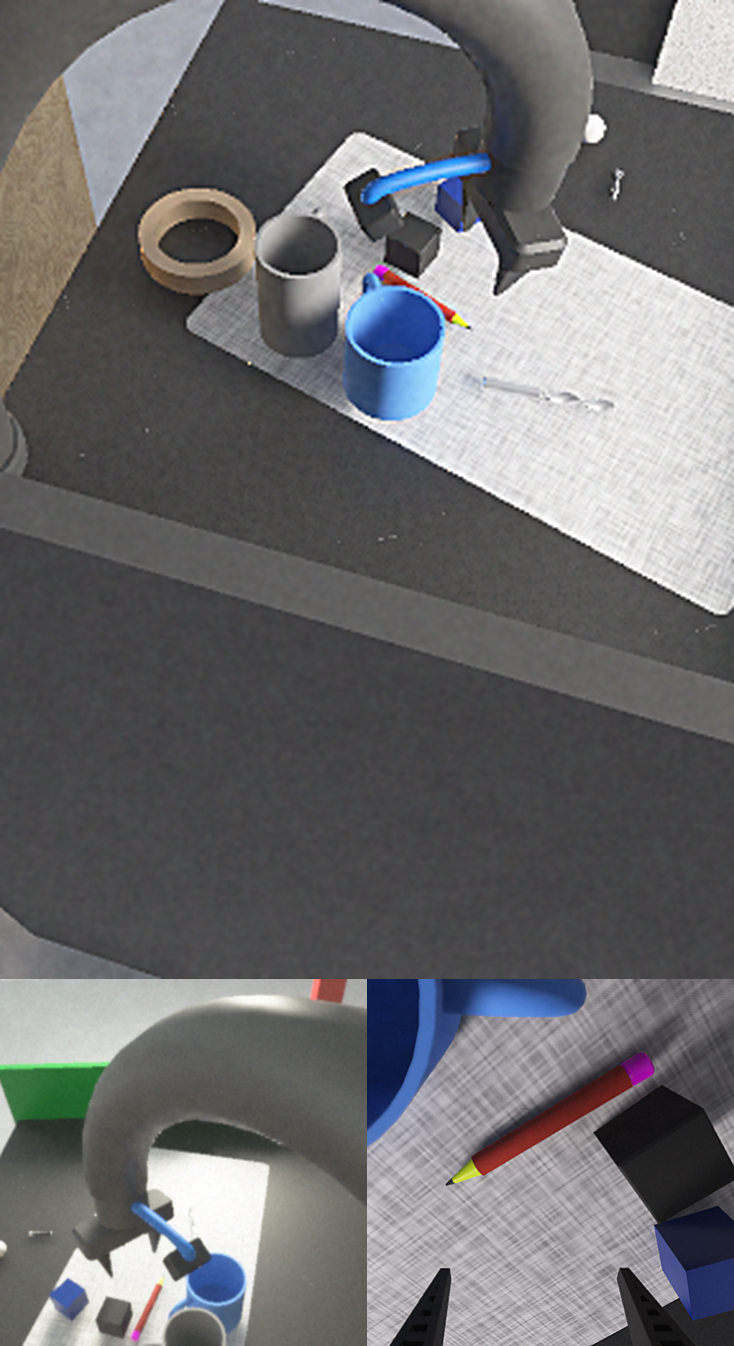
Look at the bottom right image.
How far must the end effector move forward until its tips are level with the mug?
1) 2 centimeters 2) 5 centimeters
-> 2
How far forward until the jaws are level with the cube near (668, 1153)?
1) 6 centimeters 2) 2 centimeters 3) 3 centimeters
-> 2
Gripper aimed at the cube near (668, 1153), within 3 centimeters?
1) Yes 2) No
-> 2
Determine if the end effector, advanced 10 centimeters along its pointing direction, would still be short of the pen.
1) Yes 2) No
-> 2
